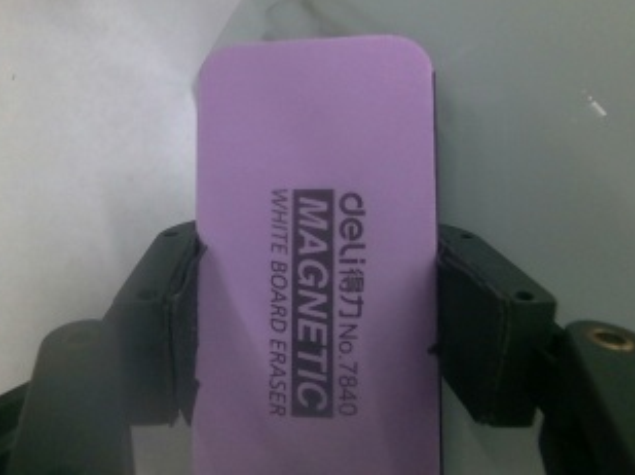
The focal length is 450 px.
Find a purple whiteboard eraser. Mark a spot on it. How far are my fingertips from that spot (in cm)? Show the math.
Where the fingertips would meet: at (307, 253), depth ≈ 11.2 cm
Purple whiteboard eraser: at (317, 406), depth ≈ 7.9 cm
Forward = object depth - fingertip depth = 7.9 - 11.2 = -3.3 cm
Right of the fingertips ≈ -0.1 cm
Down from the fingertips ≈ 2.5 cm
Distance = √(forward² + right² + down²) = √((-3.3)² + (-0.1)² + 2.5²) = 4.1 cm
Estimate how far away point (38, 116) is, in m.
0.179
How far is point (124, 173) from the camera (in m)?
0.174
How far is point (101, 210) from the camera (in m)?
0.163
